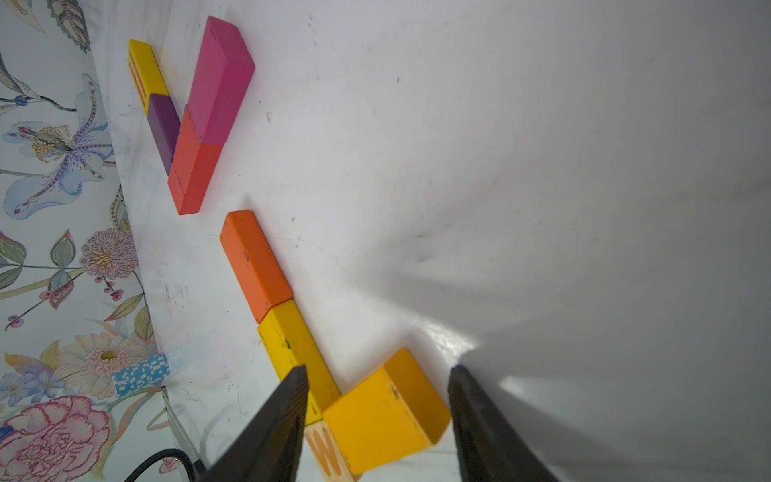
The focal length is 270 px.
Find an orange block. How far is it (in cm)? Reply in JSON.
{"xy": [254, 262], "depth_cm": 15.2}
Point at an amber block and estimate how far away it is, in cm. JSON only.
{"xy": [383, 413], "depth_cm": 10.2}
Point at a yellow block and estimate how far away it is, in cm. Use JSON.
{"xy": [292, 346], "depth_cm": 14.2}
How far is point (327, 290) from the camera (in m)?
0.135
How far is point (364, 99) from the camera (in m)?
0.099
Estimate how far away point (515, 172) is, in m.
0.072
